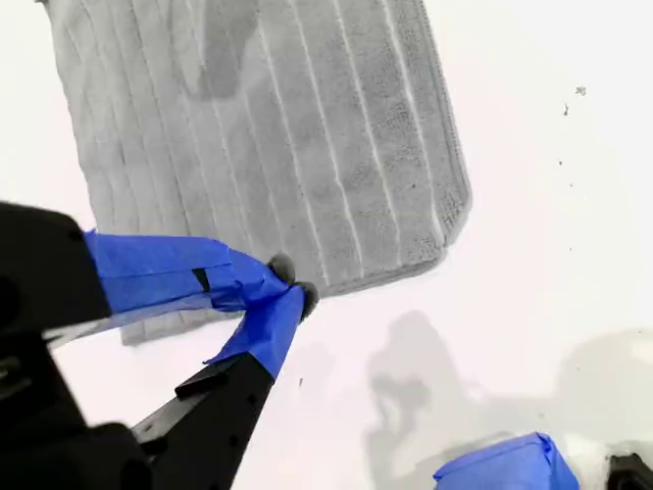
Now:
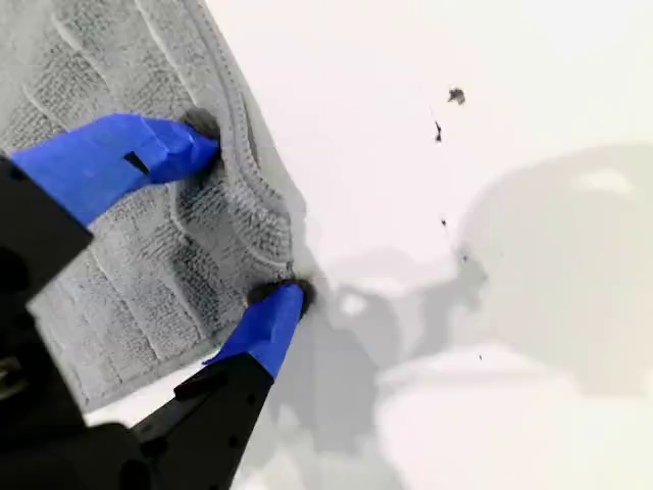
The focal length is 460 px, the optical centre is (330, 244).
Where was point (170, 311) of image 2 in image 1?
[357, 246]
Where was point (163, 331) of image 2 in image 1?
[346, 260]
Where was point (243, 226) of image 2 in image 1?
[435, 188]
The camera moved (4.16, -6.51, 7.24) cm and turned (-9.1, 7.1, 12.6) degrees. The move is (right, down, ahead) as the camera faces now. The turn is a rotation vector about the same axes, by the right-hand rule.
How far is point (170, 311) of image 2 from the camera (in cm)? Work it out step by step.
In image 1: (357, 246)
Lens distortion: small
Corrected for the turn = (357, 246) rotated by (9.1, -7.1, -12.6) degrees = (292, 173)
Parallax in y = 173 − 311 = -138 px
Pixels from centre = 173 − 244 = -71 px
Depth = (focal length × move down − pixels from centre × move ahead) / parallax = (460 × (-6.51) − (-71) × 7.24) / (-138) = (-2994.6 − (-514.04)) / (-138) = -2480.56 / (-138) = 18.0 cm
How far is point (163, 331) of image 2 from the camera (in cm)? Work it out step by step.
In image 1: (346, 260)
Lens distortion: small
Corrected for the turn = (346, 260) rotated by (9.1, -7.1, -12.6) degrees = (284, 189)
Parallax in y = 189 − 331 = -142 px
Pixels from centre = 189 − 244 = -55 px
Depth = (focal length × move down − pixels from centre × move ahead) / parallax = (460 × (-6.51) − (-55) × 7.24) / (-142) = (-2994.6 − (-398.2)) / (-142) = -2596.4 / (-142) = 18.3 cm
